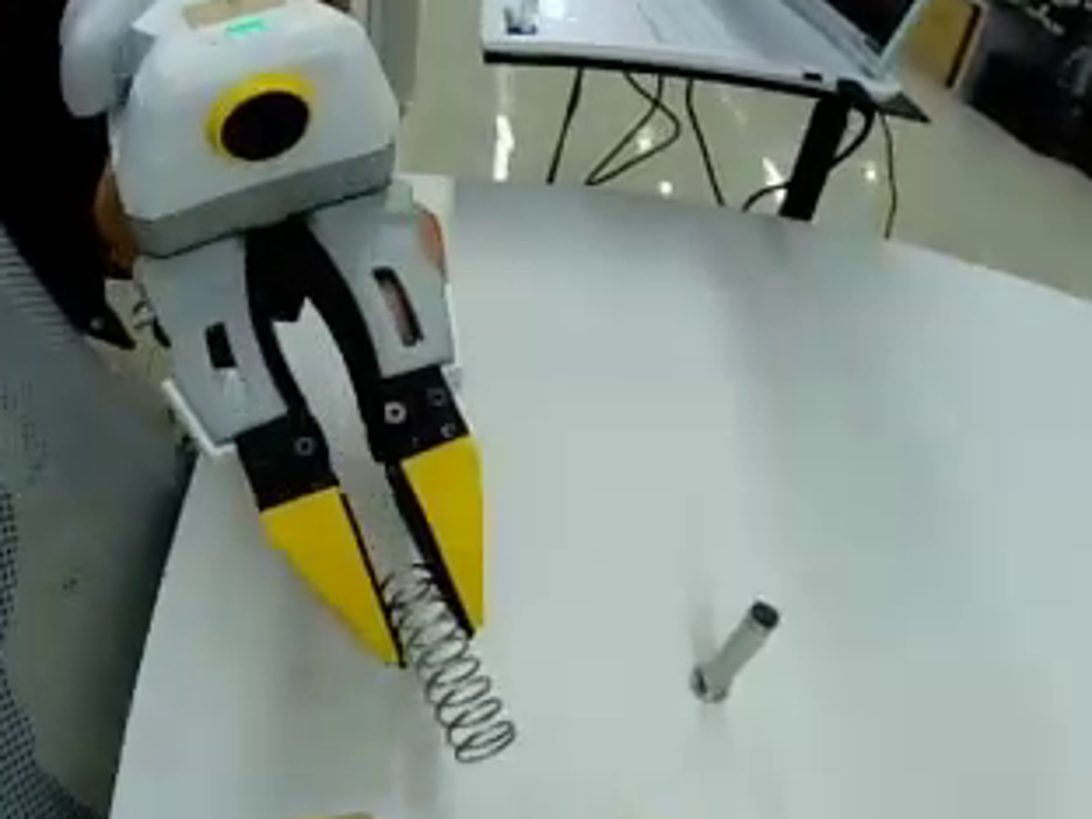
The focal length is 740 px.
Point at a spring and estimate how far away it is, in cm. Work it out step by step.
Location: (435, 649)
Opposite edges: (397, 572), (492, 755)
Apparent span = sqrt((492 - 397)**2 + (755 - 572)**2) = 206 px
Actual span ~ 5.3 cm
Distance from the camera = focal length * actual span / apparent span = 740 * 5.3 / 206 = 19.0 cm
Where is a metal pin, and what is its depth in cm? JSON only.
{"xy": [761, 617], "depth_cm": 23.6}
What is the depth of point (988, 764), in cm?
26.2
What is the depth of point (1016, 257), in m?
2.306
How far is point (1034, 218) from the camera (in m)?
2.618
